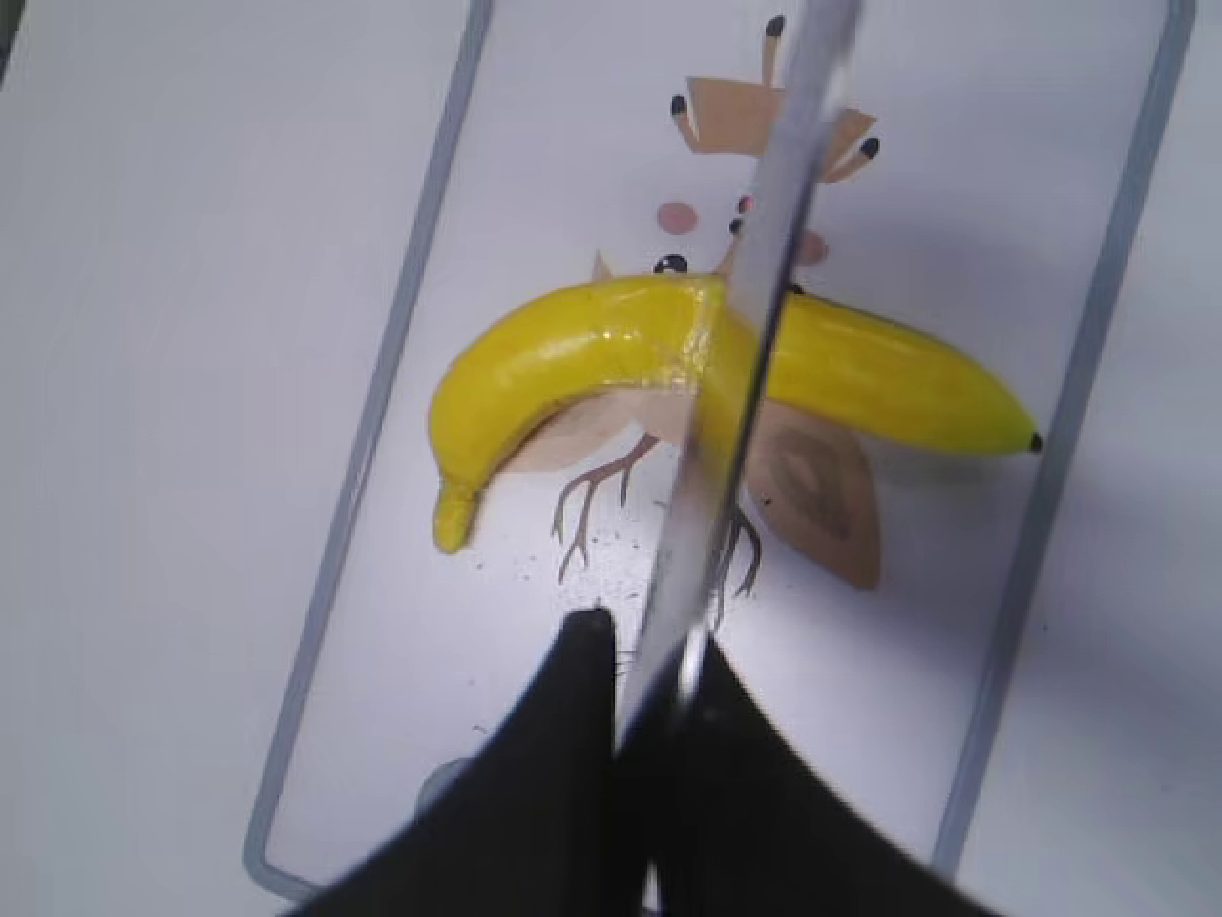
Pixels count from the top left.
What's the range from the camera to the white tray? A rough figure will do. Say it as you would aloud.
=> Twenty-nine centimetres.
